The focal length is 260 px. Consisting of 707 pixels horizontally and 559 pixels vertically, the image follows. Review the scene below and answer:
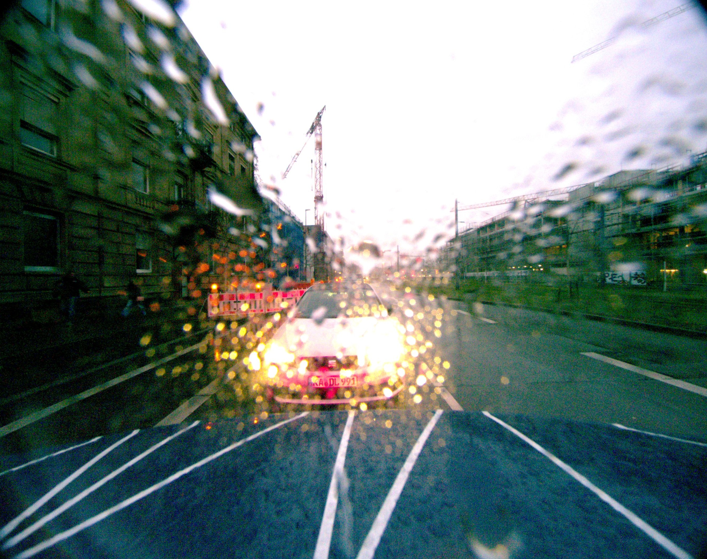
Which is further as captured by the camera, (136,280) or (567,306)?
(567,306)

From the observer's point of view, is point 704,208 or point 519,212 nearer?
point 704,208

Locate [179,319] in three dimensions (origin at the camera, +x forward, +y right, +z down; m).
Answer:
(10.23, -6.88, 1.56)

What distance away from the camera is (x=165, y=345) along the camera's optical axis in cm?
681

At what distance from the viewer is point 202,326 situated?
9.61 meters

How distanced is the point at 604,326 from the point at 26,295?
16.6 m

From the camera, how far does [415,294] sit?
19853 mm

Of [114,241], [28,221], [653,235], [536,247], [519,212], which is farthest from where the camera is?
[519,212]

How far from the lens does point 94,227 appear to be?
9.38 meters

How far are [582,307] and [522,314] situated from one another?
13.4 feet

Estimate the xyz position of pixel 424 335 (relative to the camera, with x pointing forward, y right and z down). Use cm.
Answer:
(712, 197, 154)

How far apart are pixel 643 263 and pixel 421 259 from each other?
3930 centimetres

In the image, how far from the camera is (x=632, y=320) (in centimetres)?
815

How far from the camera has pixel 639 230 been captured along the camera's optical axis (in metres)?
40.7

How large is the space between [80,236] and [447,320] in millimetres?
13104

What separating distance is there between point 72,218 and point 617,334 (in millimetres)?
16702

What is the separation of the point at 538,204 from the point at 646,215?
2223cm

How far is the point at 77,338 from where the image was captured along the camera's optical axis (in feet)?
23.0

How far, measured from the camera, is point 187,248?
49.7 feet

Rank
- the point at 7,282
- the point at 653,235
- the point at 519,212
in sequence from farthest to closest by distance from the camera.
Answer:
the point at 519,212 > the point at 653,235 > the point at 7,282

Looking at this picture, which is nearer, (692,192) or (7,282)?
(7,282)

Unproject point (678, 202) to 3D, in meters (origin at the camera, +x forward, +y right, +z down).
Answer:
(37.11, 46.65, -11.00)

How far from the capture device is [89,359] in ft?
18.3
